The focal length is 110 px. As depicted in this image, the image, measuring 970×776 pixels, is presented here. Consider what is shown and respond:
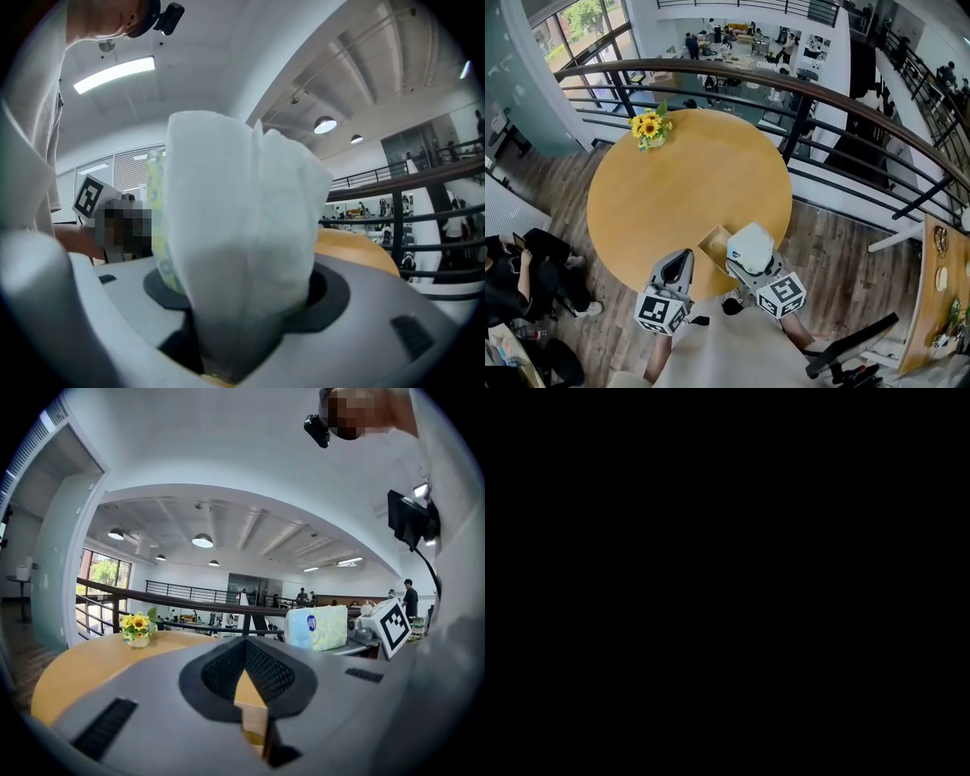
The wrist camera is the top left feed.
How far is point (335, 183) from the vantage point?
4346mm

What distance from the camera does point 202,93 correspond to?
1.92m

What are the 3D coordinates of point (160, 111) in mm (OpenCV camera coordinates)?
(-1569, -1560, 1635)

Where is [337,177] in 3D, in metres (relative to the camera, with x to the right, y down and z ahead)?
(4.198, -0.637, 4.177)

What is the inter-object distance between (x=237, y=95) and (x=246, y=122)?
0.60 m

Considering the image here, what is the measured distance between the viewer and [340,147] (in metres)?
3.75

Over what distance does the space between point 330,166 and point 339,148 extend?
35.27 inches

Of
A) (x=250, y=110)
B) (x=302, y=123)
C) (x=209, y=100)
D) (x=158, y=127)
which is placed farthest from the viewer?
(x=302, y=123)

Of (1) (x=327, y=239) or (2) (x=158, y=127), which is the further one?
(2) (x=158, y=127)

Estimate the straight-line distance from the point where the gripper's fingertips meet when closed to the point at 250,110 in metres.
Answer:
1.54

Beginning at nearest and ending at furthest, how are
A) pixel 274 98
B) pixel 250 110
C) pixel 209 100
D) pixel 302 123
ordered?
pixel 274 98, pixel 250 110, pixel 209 100, pixel 302 123

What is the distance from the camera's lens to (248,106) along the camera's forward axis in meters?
1.24

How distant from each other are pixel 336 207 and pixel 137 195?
8765 mm

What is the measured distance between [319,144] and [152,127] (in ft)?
20.20

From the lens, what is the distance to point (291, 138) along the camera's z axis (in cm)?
454.0

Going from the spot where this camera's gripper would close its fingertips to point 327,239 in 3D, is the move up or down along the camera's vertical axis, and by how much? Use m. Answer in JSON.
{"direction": "down", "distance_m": 0.213}

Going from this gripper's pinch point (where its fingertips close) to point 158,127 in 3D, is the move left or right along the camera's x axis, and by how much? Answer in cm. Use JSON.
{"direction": "left", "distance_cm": 150.8}

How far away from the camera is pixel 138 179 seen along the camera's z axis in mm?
1516

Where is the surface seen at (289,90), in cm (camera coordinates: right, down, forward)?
(97.6, -214.0, 182.9)

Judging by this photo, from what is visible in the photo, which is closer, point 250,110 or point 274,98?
point 274,98

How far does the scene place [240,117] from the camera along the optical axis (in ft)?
4.87

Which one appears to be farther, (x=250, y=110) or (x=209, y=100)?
(x=209, y=100)

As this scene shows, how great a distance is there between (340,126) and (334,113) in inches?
31.98

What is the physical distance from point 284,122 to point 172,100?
3.34 meters

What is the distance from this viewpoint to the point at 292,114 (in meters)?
3.07

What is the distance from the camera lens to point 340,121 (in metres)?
3.30

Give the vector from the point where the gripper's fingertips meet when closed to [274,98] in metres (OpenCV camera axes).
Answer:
(0.348, -1.071, 0.911)
